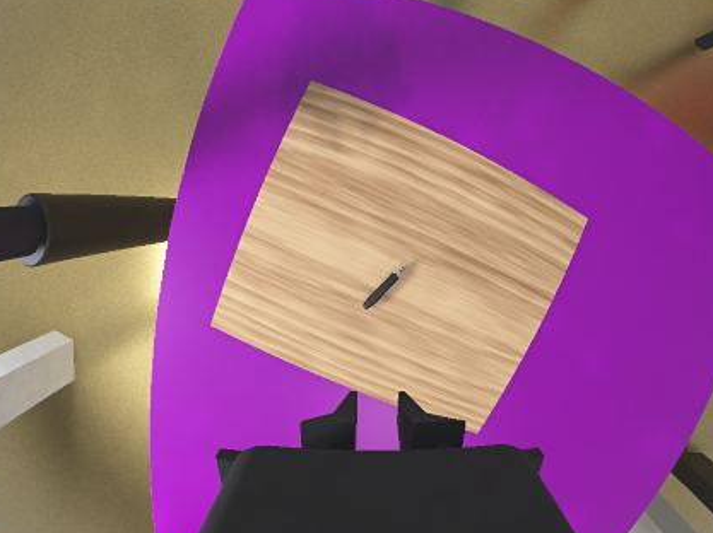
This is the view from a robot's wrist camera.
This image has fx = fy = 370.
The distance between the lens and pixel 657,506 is 32.5 inches.
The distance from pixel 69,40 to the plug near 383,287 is 76.0 inches.
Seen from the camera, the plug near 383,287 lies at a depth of 12.9 inches.
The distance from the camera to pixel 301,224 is 13.0 inches.
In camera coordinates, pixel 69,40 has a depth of 44.2 inches.
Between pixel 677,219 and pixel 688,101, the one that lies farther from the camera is pixel 688,101.
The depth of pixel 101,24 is 43.9 inches.
